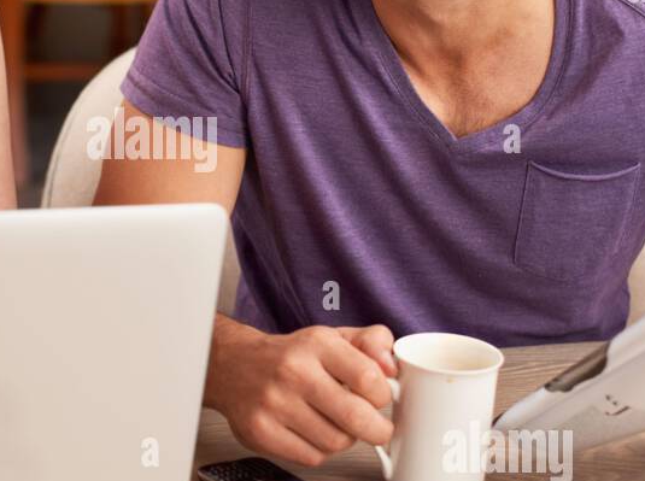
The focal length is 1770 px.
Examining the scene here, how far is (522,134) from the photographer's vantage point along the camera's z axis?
5.36 feet

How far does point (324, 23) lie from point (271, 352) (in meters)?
0.44

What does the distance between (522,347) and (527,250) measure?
9cm

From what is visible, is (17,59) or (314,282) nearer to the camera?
(314,282)

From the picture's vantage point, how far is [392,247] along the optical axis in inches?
67.4

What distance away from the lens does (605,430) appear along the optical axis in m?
1.36

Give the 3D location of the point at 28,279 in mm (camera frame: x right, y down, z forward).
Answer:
(-174, 23, 1045)

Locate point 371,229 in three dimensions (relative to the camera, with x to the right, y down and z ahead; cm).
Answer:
(5, -1, 171)

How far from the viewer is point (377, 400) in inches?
50.8

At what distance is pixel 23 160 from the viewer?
3.93 meters

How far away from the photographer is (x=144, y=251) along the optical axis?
1067 millimetres

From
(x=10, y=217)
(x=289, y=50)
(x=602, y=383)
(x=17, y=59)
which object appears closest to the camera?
(x=10, y=217)

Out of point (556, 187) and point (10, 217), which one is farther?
point (556, 187)

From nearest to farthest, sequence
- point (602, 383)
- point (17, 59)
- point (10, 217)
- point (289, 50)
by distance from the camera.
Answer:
point (10, 217) < point (602, 383) < point (289, 50) < point (17, 59)

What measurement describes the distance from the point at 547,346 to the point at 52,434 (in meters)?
0.63

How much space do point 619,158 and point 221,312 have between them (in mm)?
396

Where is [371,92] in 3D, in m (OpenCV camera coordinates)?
(0.05, -0.14, 1.65)

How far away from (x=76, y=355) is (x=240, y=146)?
2.03 ft

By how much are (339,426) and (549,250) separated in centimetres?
47

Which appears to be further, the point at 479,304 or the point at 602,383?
the point at 479,304

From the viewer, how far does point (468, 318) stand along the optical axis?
175 centimetres

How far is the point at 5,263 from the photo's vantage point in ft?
3.39

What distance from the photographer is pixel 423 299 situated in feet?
5.69
